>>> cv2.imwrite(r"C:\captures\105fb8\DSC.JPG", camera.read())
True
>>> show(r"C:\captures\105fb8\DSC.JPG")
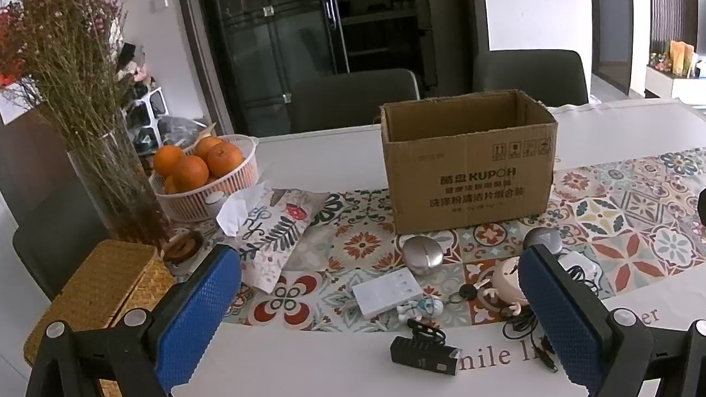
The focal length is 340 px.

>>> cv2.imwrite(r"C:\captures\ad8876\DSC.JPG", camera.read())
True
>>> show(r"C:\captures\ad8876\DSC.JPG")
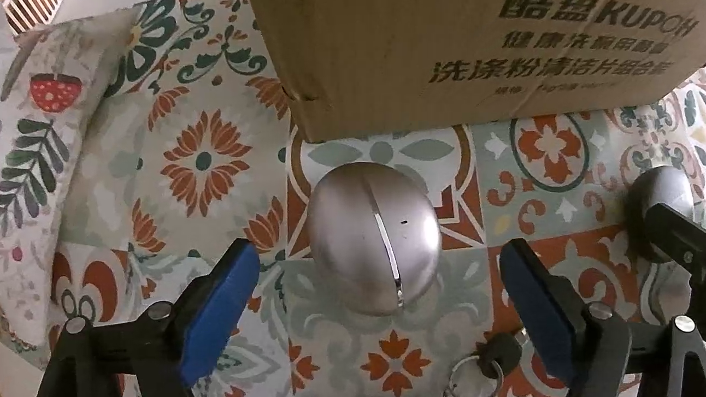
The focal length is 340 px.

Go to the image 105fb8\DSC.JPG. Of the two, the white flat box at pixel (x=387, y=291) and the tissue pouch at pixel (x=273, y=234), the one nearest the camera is the white flat box.
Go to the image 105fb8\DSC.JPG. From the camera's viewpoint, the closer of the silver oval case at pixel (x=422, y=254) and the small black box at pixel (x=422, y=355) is the small black box.
